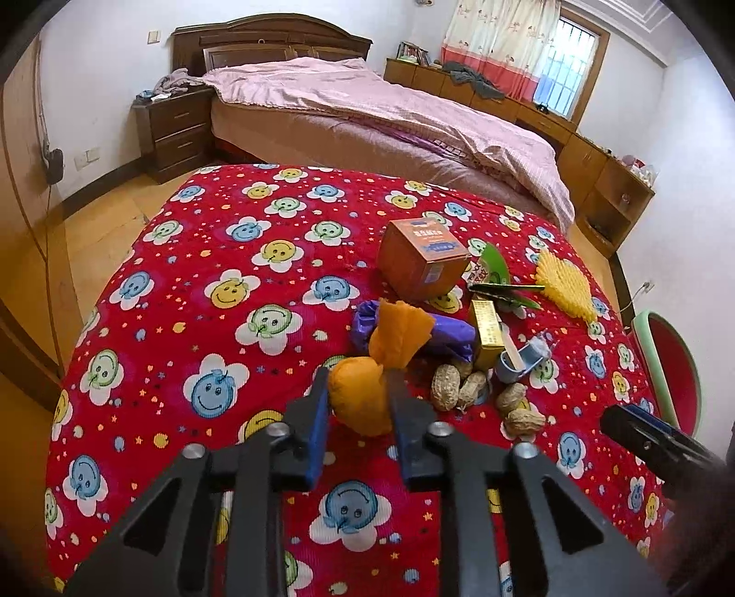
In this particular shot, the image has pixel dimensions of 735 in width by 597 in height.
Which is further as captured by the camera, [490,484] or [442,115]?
[442,115]

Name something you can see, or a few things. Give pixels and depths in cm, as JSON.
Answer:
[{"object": "orange wrapper", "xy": [363, 399], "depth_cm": 10.6}]

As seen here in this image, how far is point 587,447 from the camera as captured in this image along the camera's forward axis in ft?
0.485

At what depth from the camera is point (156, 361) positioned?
139 mm

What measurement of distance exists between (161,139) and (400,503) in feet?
5.907

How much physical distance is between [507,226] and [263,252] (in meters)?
0.306

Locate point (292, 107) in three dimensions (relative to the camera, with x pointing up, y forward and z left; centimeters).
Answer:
(85.4, 98.5, 31.3)

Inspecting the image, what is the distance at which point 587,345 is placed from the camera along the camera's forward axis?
0.219 meters

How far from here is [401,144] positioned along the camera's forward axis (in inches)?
34.18

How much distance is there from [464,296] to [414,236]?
0.074m

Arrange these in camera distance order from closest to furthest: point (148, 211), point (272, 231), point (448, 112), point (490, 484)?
point (490, 484) < point (272, 231) < point (148, 211) < point (448, 112)

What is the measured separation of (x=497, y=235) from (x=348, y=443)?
292mm

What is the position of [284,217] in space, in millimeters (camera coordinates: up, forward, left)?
(83, 255, 77)

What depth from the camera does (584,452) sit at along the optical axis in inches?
5.69

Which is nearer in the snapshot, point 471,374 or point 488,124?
point 471,374

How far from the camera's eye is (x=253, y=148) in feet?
3.969

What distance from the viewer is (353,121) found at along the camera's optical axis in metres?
0.928

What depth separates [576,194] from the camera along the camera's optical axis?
213.6 centimetres
